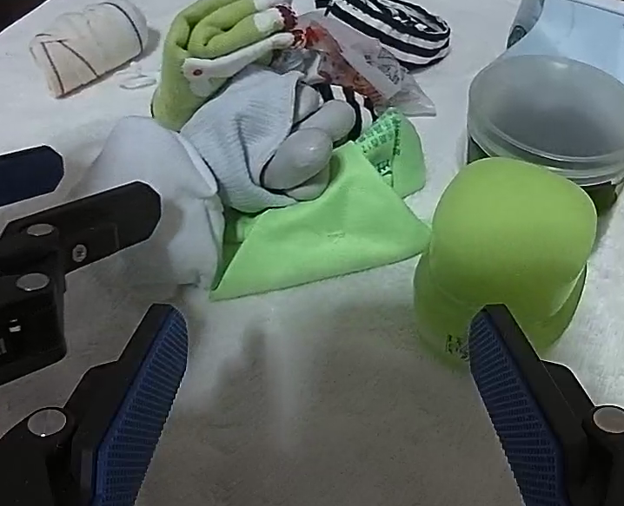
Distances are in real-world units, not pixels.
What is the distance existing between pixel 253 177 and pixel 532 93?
0.11 metres

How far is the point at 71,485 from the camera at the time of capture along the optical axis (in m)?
0.07

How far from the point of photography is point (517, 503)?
147 millimetres

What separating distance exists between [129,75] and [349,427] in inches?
10.44

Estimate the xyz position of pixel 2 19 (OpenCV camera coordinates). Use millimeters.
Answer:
(-679, -480, 935)

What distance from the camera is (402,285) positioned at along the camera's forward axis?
0.20m

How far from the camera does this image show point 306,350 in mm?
191

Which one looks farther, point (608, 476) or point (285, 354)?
point (285, 354)

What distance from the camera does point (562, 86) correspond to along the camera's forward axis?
0.18 meters

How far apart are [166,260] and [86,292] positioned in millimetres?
52

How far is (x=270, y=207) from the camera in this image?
0.655 ft

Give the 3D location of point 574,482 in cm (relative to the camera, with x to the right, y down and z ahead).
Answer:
(3.9, 3.6, 6.8)

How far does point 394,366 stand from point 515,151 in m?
0.08

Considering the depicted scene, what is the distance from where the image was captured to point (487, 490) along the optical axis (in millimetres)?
152

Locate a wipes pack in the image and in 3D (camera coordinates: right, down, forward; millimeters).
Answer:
(597, 23), at (131, -101, 202)

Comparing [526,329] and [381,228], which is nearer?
[526,329]

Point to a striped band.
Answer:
(388, 23)

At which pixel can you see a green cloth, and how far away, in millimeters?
[327, 218], 200 millimeters

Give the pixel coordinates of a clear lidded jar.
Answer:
(557, 126)

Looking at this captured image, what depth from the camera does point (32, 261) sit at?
11.6 centimetres

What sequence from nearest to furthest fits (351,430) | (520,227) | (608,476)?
(608,476) → (520,227) → (351,430)

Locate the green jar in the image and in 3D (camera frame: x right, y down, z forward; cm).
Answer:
(501,255), at (5.1, 0.2, 13.9)
